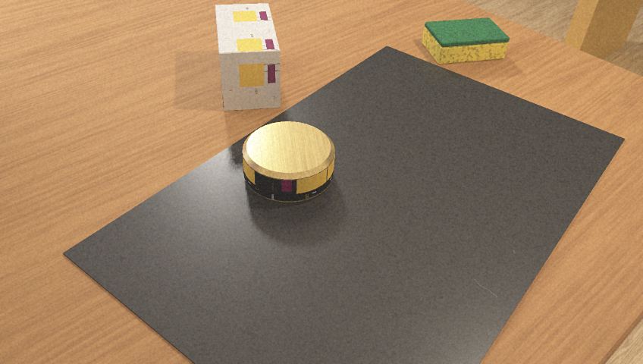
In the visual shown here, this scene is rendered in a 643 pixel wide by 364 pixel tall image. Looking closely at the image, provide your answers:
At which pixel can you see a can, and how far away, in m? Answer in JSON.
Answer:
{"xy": [288, 161], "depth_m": 0.503}

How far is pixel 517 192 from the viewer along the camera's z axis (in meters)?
0.539

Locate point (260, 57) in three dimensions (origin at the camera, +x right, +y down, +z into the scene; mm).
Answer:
(-63, -129, 587)

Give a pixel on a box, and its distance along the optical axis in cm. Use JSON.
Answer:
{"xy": [248, 57], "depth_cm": 58.4}

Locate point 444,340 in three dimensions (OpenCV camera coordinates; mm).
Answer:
(89, 115, 413)

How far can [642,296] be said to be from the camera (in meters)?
0.454

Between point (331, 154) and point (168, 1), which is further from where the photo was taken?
point (168, 1)

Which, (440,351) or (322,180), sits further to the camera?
(322,180)

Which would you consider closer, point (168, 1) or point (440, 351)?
point (440, 351)

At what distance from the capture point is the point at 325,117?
2.028 ft

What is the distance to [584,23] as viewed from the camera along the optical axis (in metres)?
1.966

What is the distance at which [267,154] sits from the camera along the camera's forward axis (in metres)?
0.510

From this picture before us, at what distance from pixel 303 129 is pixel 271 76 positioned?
0.095m

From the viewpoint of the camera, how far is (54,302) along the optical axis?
0.424 meters

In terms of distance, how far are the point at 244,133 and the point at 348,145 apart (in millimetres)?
109

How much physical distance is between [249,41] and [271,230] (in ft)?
0.727

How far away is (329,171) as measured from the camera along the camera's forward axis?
1.692 ft

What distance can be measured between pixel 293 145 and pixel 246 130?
0.317 feet

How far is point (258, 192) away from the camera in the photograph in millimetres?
513
